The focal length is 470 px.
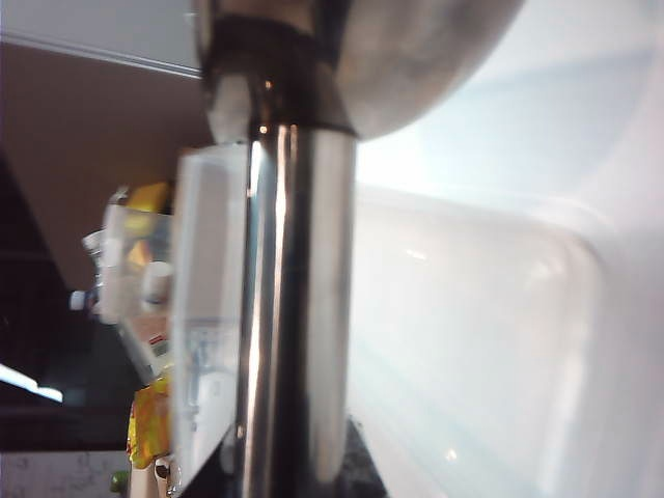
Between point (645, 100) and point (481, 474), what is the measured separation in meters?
0.146

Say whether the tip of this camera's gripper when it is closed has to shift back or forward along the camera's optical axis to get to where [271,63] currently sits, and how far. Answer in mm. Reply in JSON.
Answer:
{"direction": "back", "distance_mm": 23}

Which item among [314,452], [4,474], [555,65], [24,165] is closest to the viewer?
[314,452]

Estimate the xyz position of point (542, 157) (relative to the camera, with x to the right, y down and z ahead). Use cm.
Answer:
(7.4, -3.3, 17.3)

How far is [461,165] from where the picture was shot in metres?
0.218

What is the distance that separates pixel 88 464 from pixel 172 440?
3.239m

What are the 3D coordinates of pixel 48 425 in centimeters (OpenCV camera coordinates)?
(-201.8, 124.3, 329.4)

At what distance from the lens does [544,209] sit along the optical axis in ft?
0.559

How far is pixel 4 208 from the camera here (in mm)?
3213

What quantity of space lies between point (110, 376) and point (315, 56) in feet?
12.629

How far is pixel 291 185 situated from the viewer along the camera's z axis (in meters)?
0.080

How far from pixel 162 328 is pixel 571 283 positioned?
0.676m

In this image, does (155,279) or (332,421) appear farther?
(155,279)

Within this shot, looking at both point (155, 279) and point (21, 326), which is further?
point (21, 326)

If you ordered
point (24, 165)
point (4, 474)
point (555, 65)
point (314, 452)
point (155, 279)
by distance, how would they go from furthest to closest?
point (4, 474), point (24, 165), point (155, 279), point (555, 65), point (314, 452)

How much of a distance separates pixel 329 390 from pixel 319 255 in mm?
23

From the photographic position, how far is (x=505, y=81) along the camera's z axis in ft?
0.634

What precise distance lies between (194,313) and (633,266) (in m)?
0.274

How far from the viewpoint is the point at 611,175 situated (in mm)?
146

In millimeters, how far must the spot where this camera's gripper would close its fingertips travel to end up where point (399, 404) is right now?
166

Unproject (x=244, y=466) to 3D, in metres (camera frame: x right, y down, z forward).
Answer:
(-0.016, 0.036, 0.079)

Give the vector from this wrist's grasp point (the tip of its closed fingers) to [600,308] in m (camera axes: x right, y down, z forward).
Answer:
(0.090, -0.018, 0.051)

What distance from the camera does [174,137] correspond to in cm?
67.8

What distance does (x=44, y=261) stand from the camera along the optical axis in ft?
10.814

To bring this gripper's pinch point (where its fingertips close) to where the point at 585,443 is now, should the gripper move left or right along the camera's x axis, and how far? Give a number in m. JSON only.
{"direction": "right", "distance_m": 0.086}

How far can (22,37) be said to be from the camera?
1.741 ft
